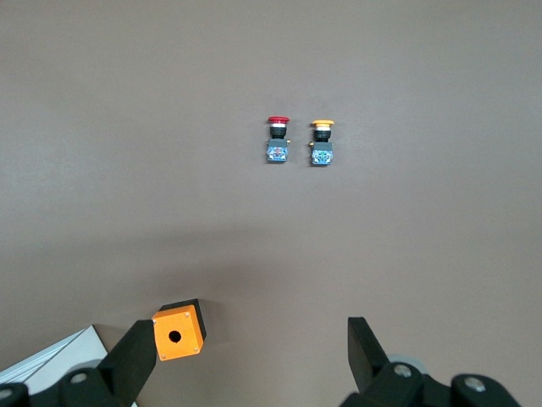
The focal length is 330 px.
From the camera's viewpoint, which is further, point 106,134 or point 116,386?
point 106,134

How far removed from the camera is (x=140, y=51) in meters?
0.579

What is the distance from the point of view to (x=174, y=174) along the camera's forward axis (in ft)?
1.967

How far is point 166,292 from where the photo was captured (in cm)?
61.9

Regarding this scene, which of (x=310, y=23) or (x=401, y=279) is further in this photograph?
(x=401, y=279)

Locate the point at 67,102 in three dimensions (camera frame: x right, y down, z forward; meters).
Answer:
(-0.373, -0.186, 0.588)

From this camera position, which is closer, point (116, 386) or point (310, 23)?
point (116, 386)

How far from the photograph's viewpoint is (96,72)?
0.583m

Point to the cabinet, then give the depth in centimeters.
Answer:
(179,333), 56.9 centimeters

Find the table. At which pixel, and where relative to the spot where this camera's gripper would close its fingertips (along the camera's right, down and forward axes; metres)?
(251, 333), offset (-0.029, 0.187, 0.462)

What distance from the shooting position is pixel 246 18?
57.3cm

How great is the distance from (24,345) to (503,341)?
36.36 inches

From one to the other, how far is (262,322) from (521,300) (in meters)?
0.494

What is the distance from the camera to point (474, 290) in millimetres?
615

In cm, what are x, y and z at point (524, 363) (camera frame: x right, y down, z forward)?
(48.6, 30.6, 62.8)

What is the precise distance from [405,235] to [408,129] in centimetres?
19.4

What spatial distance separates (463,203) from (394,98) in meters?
0.232

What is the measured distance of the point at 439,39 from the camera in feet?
1.885

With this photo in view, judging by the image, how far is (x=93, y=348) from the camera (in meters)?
0.594
